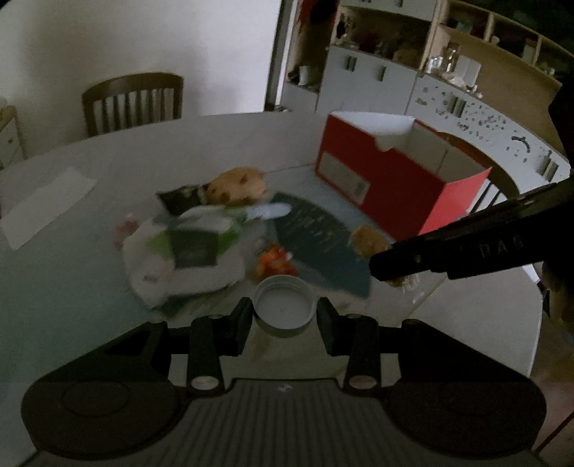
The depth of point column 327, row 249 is 12.1 in.
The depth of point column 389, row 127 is 18.6 in.
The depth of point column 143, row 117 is 39.0 in.
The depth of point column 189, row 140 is 18.0 in.
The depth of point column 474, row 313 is 10.4 in.
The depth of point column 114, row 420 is 1.5 in.
